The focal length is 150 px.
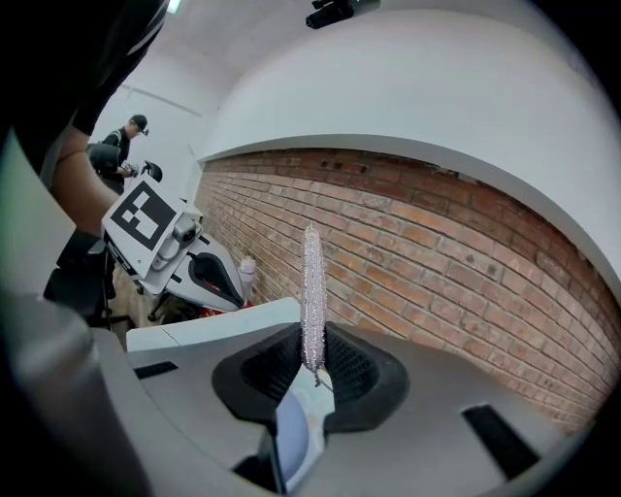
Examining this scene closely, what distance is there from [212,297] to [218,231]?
127.3 cm

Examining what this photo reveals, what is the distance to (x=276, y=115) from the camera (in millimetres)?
628

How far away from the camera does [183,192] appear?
1772mm

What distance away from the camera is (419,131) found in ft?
0.912

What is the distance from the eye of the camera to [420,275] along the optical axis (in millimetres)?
393

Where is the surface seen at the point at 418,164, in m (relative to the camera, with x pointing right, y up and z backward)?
(0.366, 0.294, -0.400)

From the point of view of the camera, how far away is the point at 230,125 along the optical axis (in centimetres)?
102.5

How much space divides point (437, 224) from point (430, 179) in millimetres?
155

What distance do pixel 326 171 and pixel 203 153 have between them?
193.6 cm

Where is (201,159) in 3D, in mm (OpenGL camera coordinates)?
(-1515, 1242, -1555)

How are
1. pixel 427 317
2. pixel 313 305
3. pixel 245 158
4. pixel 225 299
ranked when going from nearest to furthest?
pixel 313 305 < pixel 225 299 < pixel 427 317 < pixel 245 158

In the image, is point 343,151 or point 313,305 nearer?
point 313,305

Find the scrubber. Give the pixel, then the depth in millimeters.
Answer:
(311,292), 114 millimeters

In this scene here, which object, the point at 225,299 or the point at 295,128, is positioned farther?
the point at 295,128

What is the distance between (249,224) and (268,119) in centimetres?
64.6

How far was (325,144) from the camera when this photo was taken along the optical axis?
524 millimetres

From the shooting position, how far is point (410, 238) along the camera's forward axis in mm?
416

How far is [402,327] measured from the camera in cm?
40.8
